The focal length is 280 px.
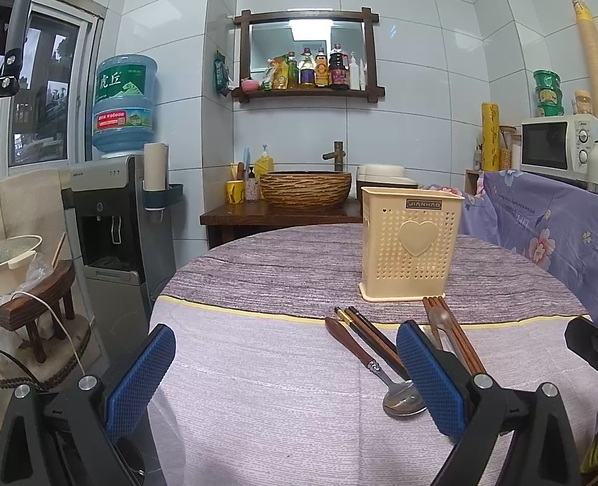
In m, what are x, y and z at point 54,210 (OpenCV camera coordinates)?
(-0.898, -0.123, 0.714)

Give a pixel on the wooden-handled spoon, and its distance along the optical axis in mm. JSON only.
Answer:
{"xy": [368, 364], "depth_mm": 248}

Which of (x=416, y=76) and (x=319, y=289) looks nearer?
(x=319, y=289)

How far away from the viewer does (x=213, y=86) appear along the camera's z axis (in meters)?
1.02

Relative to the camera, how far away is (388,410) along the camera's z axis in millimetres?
190

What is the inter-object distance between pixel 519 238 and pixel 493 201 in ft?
0.89

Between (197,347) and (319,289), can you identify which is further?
(319,289)

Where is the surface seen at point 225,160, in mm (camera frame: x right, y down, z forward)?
(-354, -401, 1256)

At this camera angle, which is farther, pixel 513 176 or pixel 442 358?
pixel 513 176

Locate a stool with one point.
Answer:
(38, 301)

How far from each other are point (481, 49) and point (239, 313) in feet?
6.14

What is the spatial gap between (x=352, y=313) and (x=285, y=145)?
1.18 metres

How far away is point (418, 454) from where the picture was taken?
14.5 cm

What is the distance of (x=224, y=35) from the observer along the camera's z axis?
104.2 cm

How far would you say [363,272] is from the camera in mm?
405

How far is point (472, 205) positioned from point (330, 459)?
1.04 metres

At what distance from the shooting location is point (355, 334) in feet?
1.00

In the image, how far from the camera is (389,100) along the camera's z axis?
4.079ft

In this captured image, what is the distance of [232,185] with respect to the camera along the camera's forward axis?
4.062 feet
